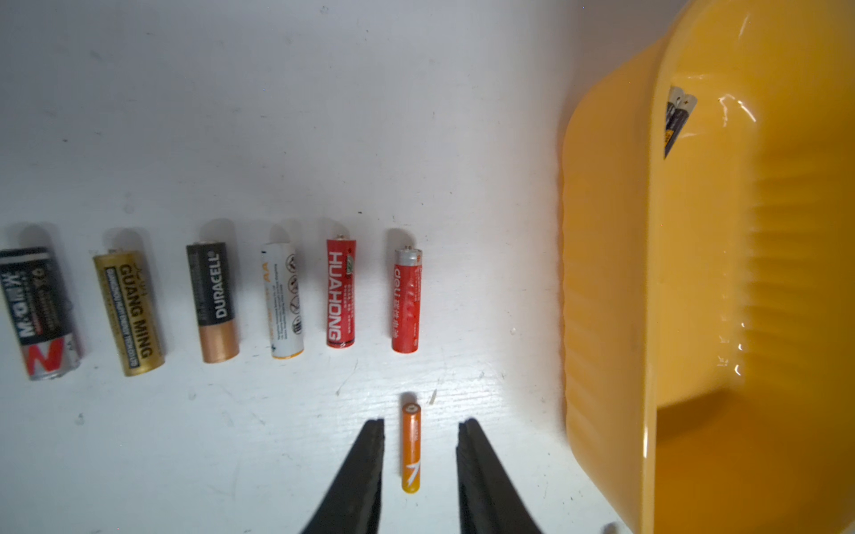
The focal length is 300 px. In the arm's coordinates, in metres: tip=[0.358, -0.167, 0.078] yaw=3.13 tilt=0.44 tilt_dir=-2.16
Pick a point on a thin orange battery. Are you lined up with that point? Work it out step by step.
Thin orange battery: pixel (411, 445)
Where the gripper would land: (394, 352)
Gap right in the image ≈ 0.008 m
Gap up in the image ≈ -0.045 m
Image right, in the arm's axes = (cos(yaw), sin(yaw)) = (cos(3.13), sin(3.13)) = (-1.000, 0.012)
Image up, in the arm's axes = (-sin(yaw), cos(yaw)) = (-0.012, -1.000)
Move = gap right × image right + gap up × image up = 0.008 × (-1.000, 0.012) + (-0.045) × (-0.012, -1.000) = (-0.007, 0.045) m
Goal = tip + move = (0.358, -0.167) + (-0.007, 0.045) = (0.351, -0.122) m
Distance to move = √((-0.007)² + 0.045²) = 0.046 m
Lined up (within 0.02 m)? 0.046 ≥ 0.02, so no
